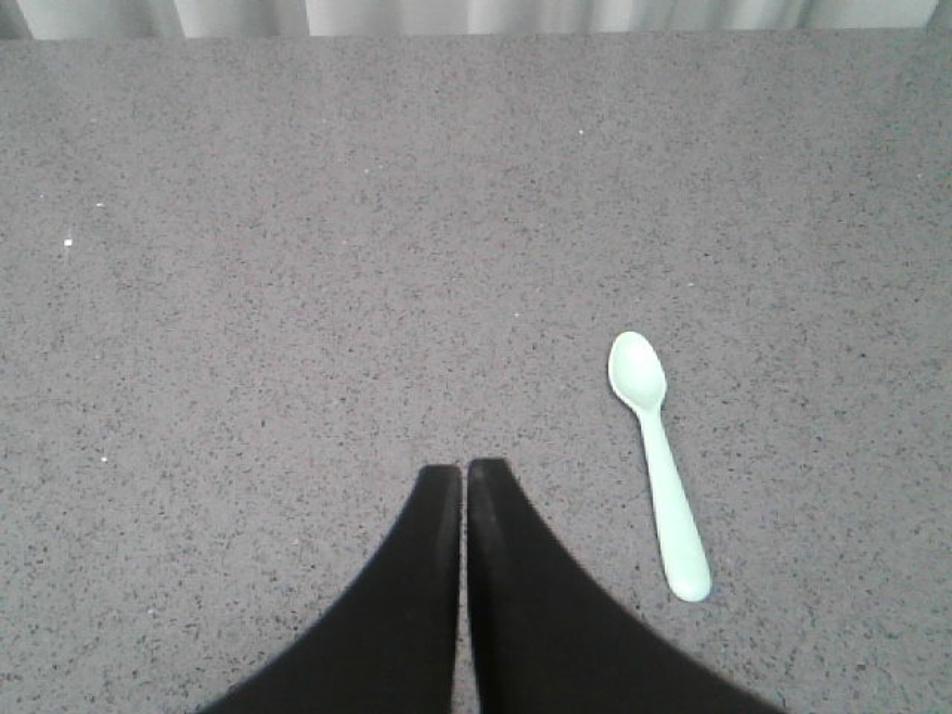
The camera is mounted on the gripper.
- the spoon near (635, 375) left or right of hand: Right.
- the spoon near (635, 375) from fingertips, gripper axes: Right: 4.2 inches / down: 4.5 inches / forward: 11.3 inches.
